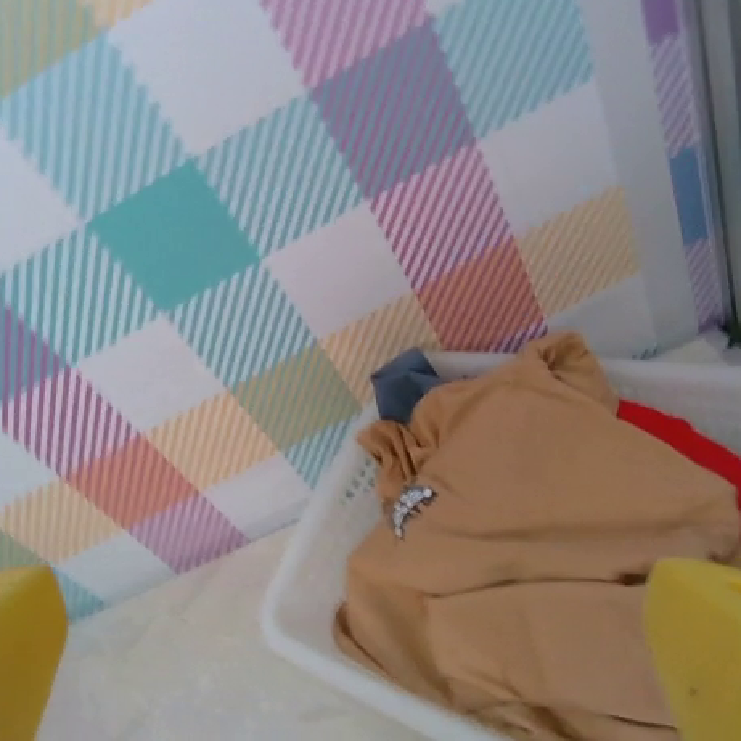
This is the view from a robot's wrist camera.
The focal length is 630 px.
To reach the tan shirt at pixel (542, 516), the blue cloth at pixel (401, 384) would have to move horizontally in the image, toward the right.
Sliding the tan shirt at pixel (542, 516) over to the blue cloth at pixel (401, 384) would move it in the image in this vertical direction: up.
